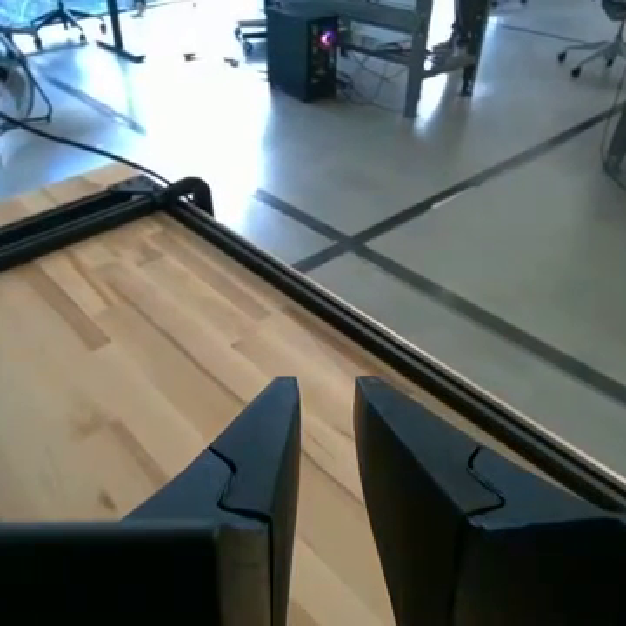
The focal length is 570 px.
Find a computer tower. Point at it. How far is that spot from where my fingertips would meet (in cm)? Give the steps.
Where the fingertips would meet: at (337, 404), depth ≈ 10.9 cm
Computer tower: at (303, 32), depth ≈ 328.9 cm
Ahead = object depth − fingertip depth = 328.9 − 10.9 = 318.0 cm
Right of the fingertips ≈ 11.4 cm
Down from the fingertips ≈ -162.2 cm
Total distance = √(ahead² + right² + down²) = √(318.0² + 11.4² + (-162.2)²) = 357.2 cm
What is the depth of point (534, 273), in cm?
208.8
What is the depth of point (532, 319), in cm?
188.8
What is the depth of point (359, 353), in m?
0.563
